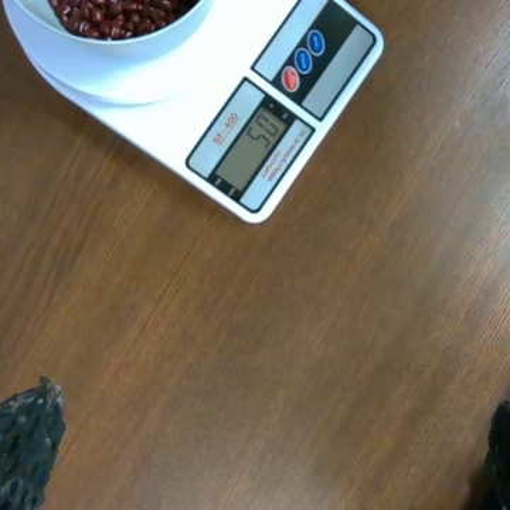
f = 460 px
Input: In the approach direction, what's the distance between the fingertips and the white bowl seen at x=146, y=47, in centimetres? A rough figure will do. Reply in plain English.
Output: 19 cm ahead.
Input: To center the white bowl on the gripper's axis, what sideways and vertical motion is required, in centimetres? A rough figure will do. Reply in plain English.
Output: I'd say 7 cm left and 7 cm up.
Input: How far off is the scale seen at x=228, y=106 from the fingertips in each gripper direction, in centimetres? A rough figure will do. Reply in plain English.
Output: 3 cm left, 3 cm up and 23 cm forward, gripper frame.
